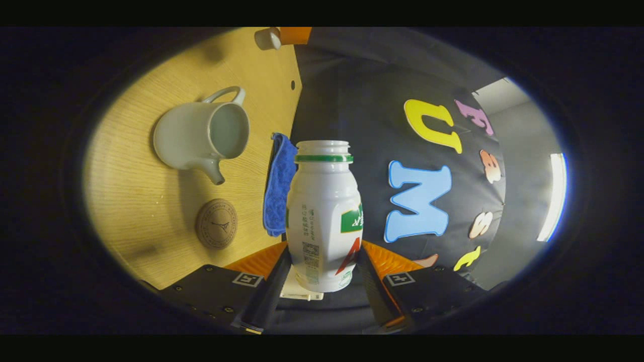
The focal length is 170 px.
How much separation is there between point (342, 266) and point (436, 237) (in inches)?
26.73

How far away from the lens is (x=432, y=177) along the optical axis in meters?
0.51

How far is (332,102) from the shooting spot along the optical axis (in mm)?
556

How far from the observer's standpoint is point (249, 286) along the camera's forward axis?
0.216 ft

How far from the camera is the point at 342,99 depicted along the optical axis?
556mm

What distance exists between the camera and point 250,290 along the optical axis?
0.206 ft

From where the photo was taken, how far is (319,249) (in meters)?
0.11

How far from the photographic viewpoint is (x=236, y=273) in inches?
3.02

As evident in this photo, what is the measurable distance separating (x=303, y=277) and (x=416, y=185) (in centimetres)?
55.7

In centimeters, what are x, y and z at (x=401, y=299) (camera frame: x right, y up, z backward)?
(3.8, -5.3, -5.4)

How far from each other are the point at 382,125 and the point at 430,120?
0.27m

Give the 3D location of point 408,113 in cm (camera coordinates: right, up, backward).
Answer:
(37.2, 38.6, -52.6)

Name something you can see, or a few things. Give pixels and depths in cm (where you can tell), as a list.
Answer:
- round cork coaster (216, 224)
- teapot (201, 132)
- lid (266, 38)
- white plastic bottle (324, 211): 9.9 cm

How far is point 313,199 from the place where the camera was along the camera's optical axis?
0.326 feet

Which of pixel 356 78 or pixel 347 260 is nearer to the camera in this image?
pixel 347 260

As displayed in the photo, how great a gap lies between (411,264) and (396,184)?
19.31 inches

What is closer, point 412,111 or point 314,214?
point 314,214
